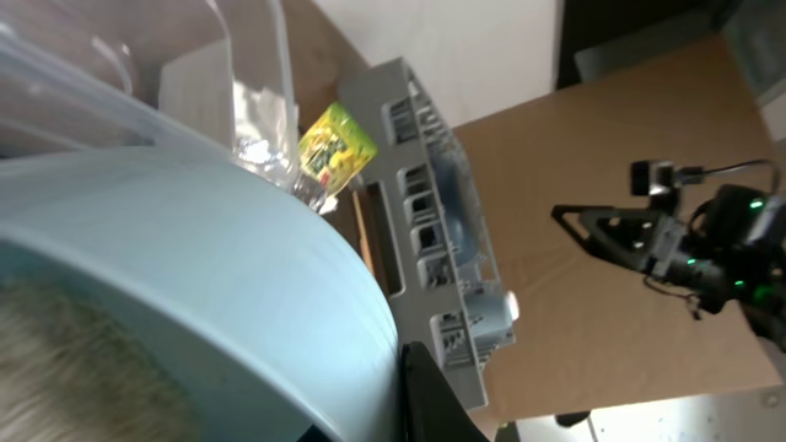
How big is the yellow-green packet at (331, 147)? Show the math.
Actual span ≈ 5.2 cm
Endpoints: (312, 128), (356, 172)
Span in pixels = √((356 - 312)² + (172 - 128)²) = 62 px
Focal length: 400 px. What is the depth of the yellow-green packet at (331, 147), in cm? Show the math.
Depth = focal length · actual span / span in pixels = 400 · 5.2 / 62 = 33.5 cm
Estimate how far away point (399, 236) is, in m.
0.504
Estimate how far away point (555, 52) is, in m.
0.890
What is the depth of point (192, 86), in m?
0.230
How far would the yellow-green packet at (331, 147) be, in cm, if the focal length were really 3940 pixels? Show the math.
Depth = focal length · actual span / span in pixels = 3940 · 5.2 / 62 = 330.5 cm
